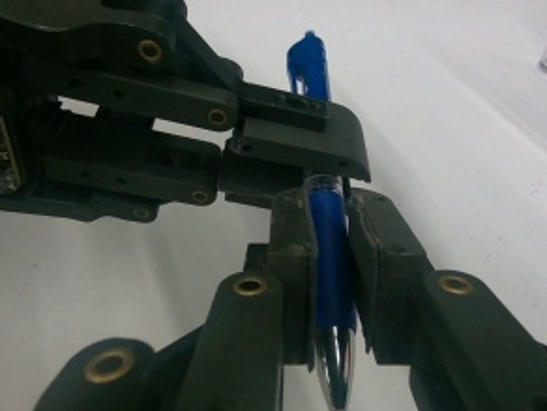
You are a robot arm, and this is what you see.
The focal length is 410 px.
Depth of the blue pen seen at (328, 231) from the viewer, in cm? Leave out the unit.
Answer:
9.0
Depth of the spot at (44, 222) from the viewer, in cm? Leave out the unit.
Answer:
23.2
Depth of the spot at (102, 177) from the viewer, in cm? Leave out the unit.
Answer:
12.4
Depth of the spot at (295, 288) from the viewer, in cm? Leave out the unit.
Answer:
7.4
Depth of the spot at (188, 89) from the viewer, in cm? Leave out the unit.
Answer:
10.1
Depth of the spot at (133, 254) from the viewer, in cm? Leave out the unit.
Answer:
21.0
